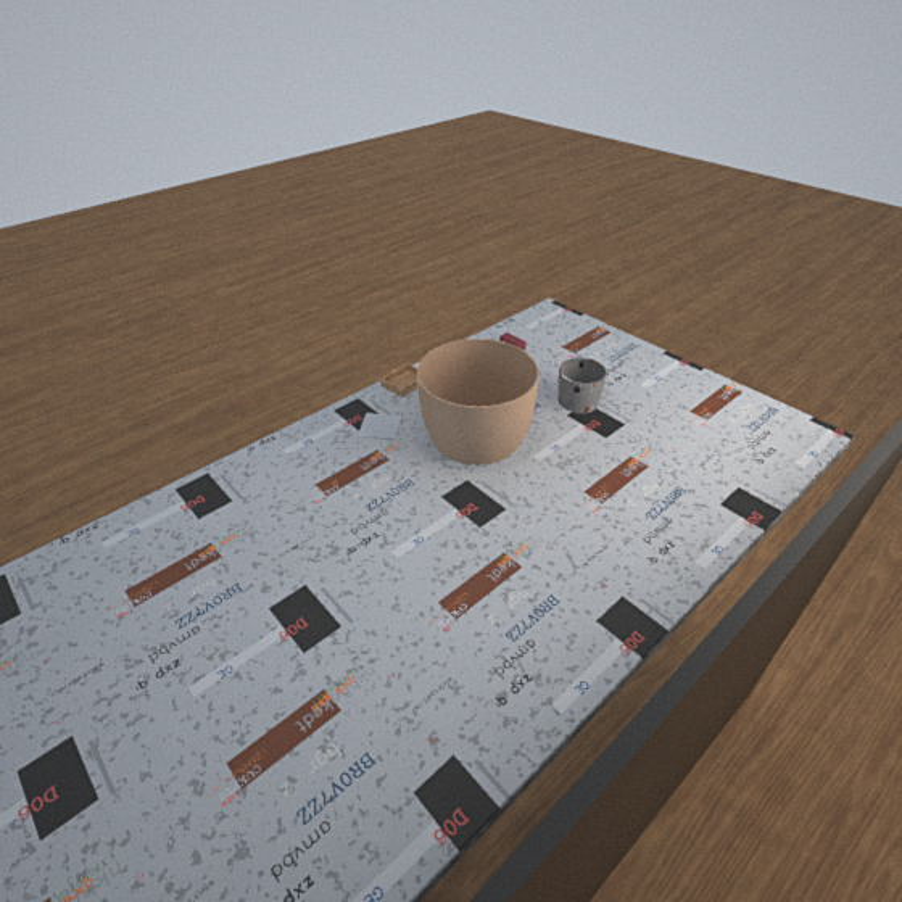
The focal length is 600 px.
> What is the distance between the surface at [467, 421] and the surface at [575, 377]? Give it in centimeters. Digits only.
33
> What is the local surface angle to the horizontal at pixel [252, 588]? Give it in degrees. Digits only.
0
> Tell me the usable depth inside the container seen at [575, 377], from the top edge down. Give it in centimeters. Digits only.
7
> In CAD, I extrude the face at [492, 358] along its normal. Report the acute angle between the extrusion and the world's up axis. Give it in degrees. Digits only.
88
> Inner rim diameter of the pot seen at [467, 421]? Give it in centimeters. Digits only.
19
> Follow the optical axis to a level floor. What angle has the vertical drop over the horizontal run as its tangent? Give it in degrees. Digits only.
41
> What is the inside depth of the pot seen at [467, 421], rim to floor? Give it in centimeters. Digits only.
13
